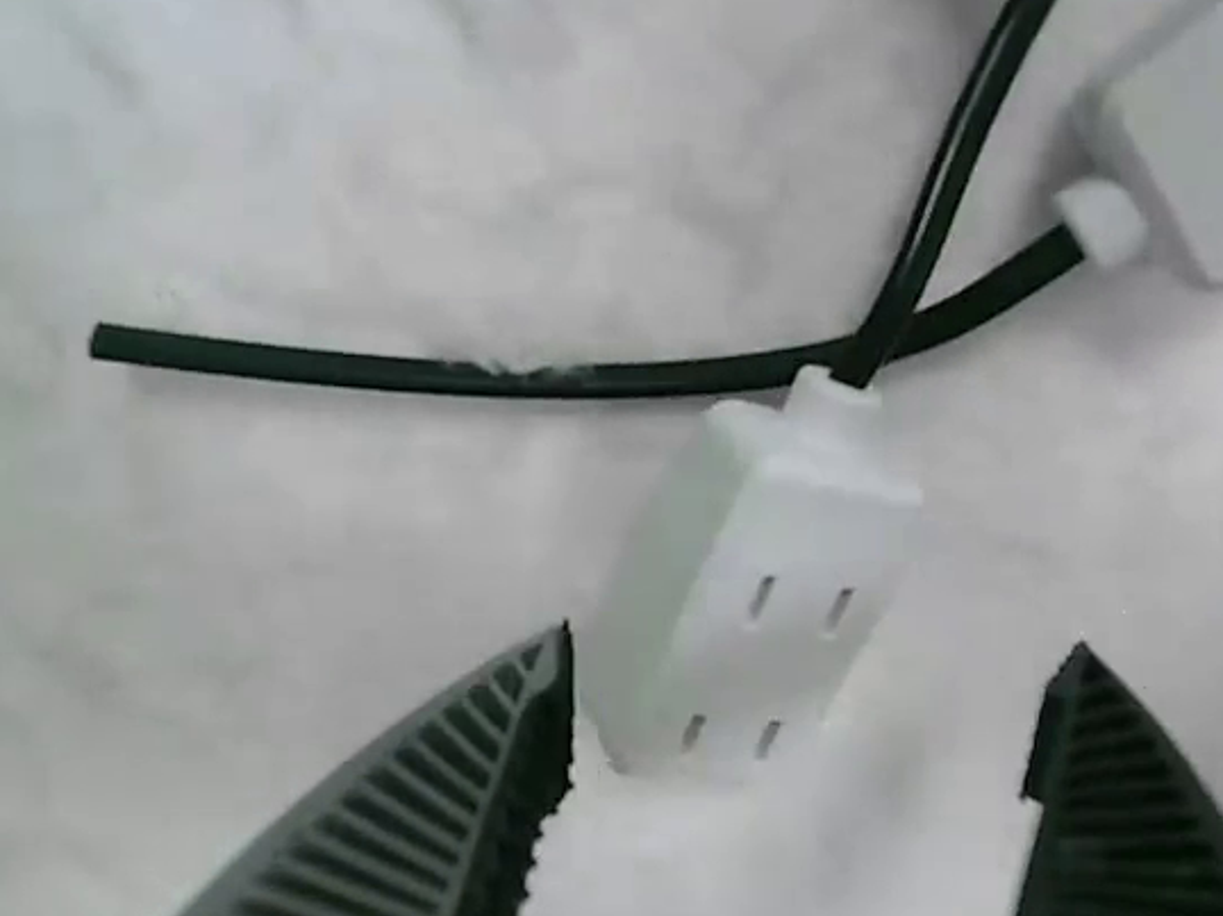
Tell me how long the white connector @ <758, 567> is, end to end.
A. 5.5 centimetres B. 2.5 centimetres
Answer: A
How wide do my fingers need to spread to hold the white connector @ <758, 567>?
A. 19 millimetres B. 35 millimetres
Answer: B
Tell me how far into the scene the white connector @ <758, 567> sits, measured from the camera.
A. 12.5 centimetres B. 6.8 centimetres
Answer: A
